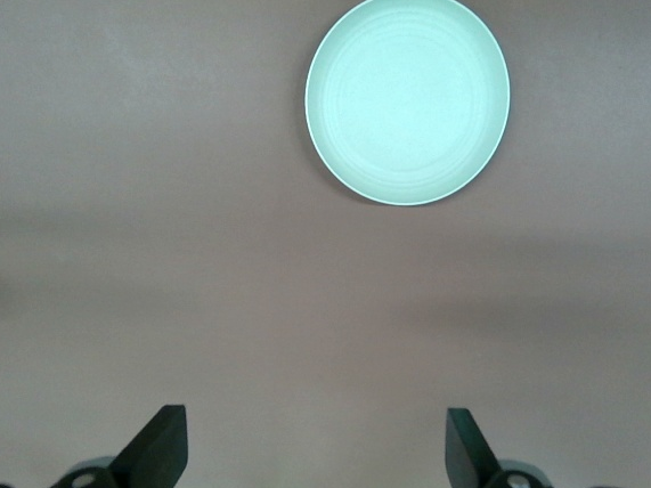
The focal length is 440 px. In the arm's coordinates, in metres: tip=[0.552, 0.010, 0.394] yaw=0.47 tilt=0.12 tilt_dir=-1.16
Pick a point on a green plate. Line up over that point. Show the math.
Green plate: at (408, 79)
Going straight down, the gripper lands at: (339, 229)
Error right in the picture ≈ 0.081 m
Error up in the picture ≈ 0.173 m
Picture right, in the arm's axes = (cos(yaw), sin(yaw)) = (cos(0.47), sin(0.47)) = (0.892, 0.453)
Picture up, in the arm's axes = (-sin(yaw), cos(yaw)) = (-0.453, 0.892)
Move = error right * picture right + error up * picture up = 0.081 * (0.892, 0.453) + 0.173 * (-0.453, 0.892) = (-0.006, 0.191) m
Goal = tip + move = (0.552, 0.010) + (-0.006, 0.191) = (0.546, 0.201) m
Length of the move = sqrt((-0.006)^2 + 0.191^2) = 0.191 m
Lined up already (within 0.02 m)? 0.191 >= 0.02, so no
